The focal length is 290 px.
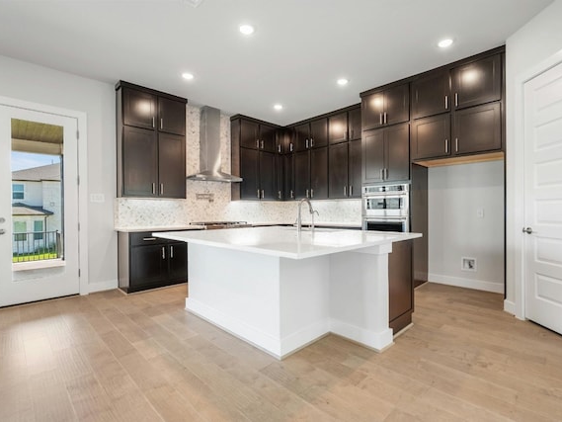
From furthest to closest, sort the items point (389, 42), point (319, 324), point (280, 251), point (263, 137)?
point (263, 137), point (389, 42), point (319, 324), point (280, 251)

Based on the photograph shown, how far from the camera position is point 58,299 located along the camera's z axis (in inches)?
152

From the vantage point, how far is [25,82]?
374cm

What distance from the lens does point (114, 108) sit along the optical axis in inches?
172

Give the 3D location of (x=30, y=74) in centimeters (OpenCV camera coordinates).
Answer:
(-309, -169, 377)

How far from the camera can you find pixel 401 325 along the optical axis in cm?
260

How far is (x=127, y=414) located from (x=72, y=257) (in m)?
3.11

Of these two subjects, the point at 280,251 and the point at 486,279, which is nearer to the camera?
the point at 280,251

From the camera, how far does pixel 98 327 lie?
290cm

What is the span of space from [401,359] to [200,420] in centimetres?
144

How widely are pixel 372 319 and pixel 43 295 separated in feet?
13.2

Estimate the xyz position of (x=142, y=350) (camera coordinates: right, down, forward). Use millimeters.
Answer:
(-1100, 1114, 2394)

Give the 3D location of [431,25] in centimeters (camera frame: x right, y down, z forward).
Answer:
(149, -184, 282)

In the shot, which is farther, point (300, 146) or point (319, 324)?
point (300, 146)

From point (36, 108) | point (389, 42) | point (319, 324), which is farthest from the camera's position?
point (36, 108)

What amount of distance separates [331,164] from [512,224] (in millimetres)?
3094

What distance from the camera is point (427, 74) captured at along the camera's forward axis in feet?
12.3

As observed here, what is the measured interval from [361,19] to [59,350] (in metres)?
3.93

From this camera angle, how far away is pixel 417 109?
3.87 m

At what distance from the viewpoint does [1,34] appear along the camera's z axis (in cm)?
313

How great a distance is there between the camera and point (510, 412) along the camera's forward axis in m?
1.53

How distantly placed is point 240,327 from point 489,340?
7.02ft

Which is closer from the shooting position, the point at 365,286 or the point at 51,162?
the point at 365,286
